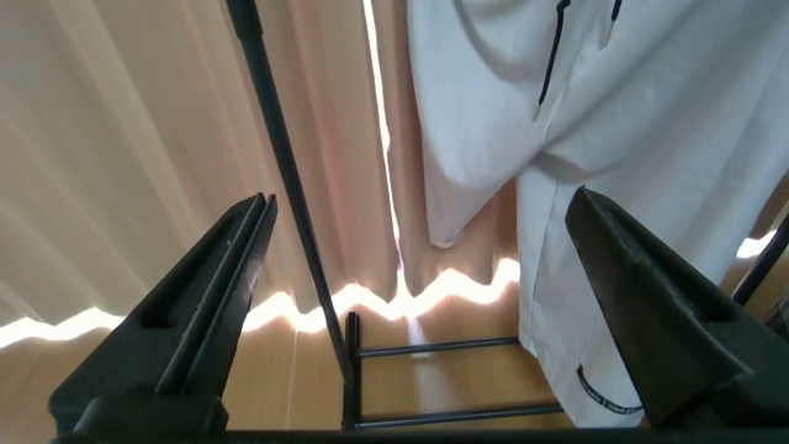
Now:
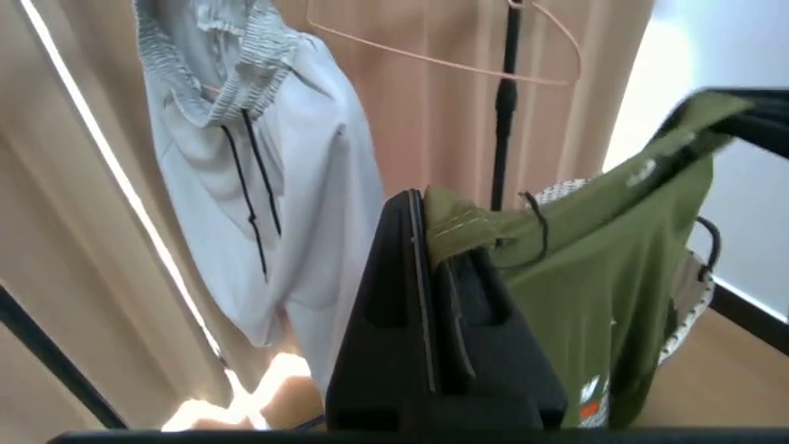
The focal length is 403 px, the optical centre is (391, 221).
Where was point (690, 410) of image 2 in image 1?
out of view
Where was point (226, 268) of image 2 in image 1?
[466, 113]
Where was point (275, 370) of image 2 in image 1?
[441, 283]
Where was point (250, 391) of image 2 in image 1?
[414, 294]
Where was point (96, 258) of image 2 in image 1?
[317, 101]
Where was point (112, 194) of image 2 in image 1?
[354, 22]
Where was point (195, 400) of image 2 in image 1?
[359, 285]
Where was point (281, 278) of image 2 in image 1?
[556, 119]
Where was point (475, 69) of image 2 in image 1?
out of view
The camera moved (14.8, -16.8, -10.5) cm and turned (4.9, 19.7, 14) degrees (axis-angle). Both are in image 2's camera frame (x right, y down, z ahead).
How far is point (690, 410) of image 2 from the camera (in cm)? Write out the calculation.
In image 1: out of view, so can't triangulate
Depth: about 103.6 cm
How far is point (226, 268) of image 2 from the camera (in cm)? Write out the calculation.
In image 1: (466, 113)
Lens distortion: small
Corrected for the turn = (466, 113) rotated by (-4.9, -19.7, -14) degrees = (303, 151)
Disparity in y = 151 - 268 = -117 px
Pixels from centre = 151 - 221 = -70 px
Depth = (focal length * move down - pixels from centre * move ahead) / disparity = (403 * (-16.8) - (-70) * (-10.5)) / (-117) = (-6770.4 - 735) / (-117) = -7505.4 / (-117) = 64.1 cm
